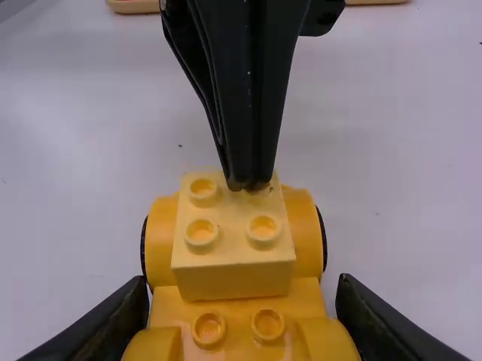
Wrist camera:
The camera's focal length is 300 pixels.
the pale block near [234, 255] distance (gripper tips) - 27 millimetres
